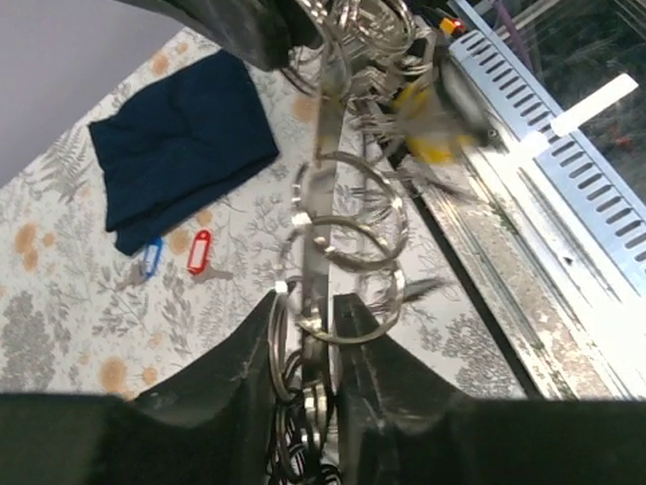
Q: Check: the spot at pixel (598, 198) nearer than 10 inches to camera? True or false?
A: False.
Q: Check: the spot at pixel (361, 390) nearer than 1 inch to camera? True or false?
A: False.
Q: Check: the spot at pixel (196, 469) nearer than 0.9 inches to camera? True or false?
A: False.
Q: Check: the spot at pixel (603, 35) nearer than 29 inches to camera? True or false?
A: True.
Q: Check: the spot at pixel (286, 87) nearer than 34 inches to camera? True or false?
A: True.
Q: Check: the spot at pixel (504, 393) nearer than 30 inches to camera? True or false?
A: True.
